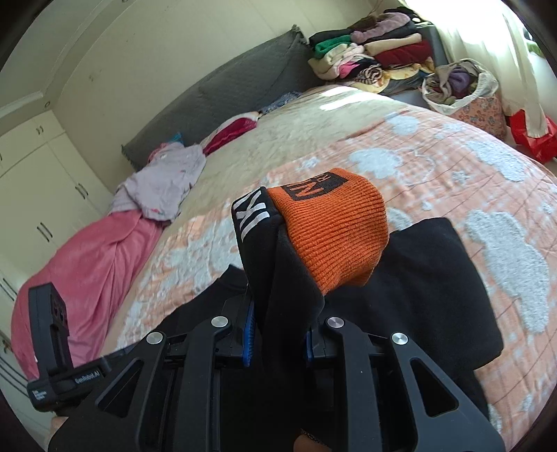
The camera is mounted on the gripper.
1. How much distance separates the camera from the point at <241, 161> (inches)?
33.7 in
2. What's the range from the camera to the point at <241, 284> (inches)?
12.1 in
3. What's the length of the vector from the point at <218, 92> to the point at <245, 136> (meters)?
0.839 m
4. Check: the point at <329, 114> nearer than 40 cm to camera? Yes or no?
no
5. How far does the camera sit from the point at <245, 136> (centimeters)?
120.8 cm
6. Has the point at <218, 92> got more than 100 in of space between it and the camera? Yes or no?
no
